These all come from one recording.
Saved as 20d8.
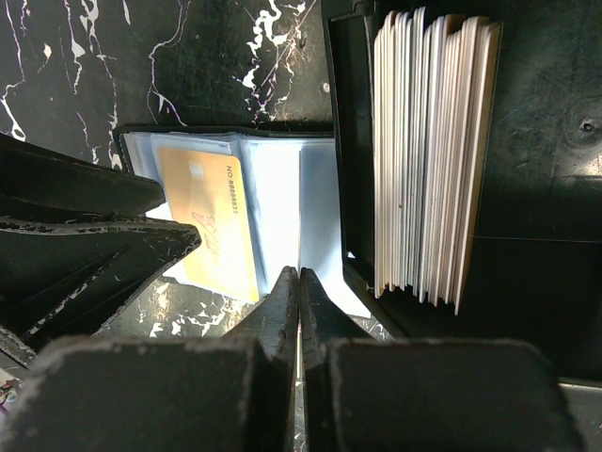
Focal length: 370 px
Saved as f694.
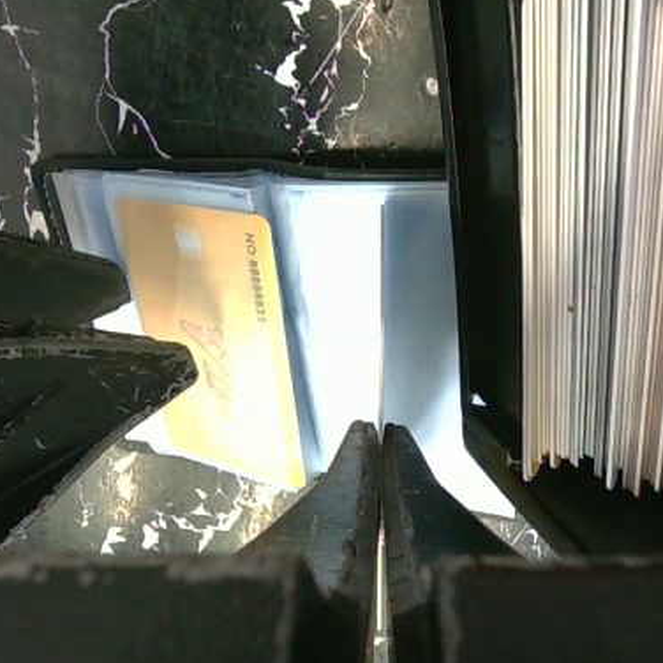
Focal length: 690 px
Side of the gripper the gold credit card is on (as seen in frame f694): left
